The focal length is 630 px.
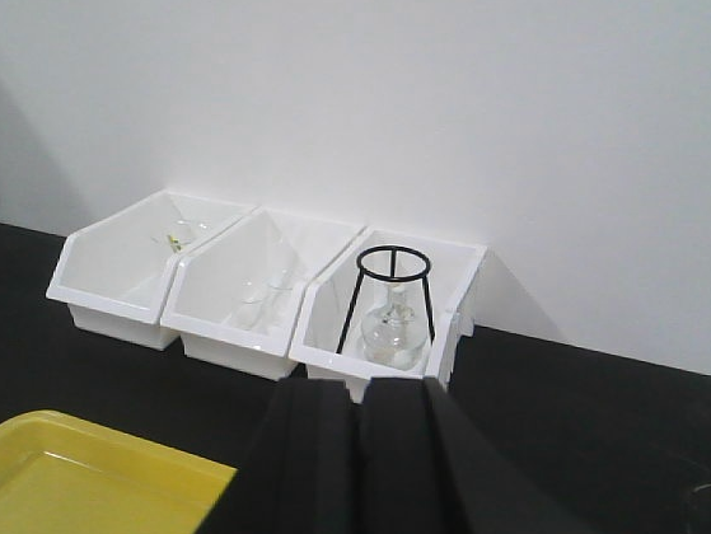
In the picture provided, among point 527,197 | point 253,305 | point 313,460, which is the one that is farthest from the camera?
point 253,305

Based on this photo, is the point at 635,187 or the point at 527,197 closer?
the point at 635,187

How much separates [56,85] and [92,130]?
78 mm

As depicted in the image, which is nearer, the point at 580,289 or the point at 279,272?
the point at 580,289

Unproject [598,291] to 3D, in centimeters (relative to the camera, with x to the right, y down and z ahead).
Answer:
(28.3, 2.9, 73.7)

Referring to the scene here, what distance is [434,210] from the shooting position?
771mm

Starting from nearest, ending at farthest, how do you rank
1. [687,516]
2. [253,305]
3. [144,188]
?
[687,516] → [253,305] → [144,188]

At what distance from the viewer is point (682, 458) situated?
0.607 meters

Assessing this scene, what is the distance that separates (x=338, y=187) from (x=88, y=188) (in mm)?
420

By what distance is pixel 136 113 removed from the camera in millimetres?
875

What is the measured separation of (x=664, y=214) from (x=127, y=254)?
65.6cm

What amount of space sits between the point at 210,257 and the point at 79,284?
17.0cm

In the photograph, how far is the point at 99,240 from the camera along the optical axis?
2.596ft

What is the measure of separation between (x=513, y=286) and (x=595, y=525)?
1.008 feet

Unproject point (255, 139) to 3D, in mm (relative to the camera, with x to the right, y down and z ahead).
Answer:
(-131, -168, 822)

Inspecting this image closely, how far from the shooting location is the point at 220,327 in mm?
669

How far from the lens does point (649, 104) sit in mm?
639

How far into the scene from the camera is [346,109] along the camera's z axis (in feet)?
2.490

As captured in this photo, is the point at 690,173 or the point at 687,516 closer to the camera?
the point at 687,516

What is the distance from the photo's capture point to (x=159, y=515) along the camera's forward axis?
528 millimetres

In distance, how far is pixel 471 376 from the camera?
71.4cm

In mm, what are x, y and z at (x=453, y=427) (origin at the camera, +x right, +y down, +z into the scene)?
(15, 25, 97)

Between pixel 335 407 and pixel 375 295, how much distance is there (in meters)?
0.582
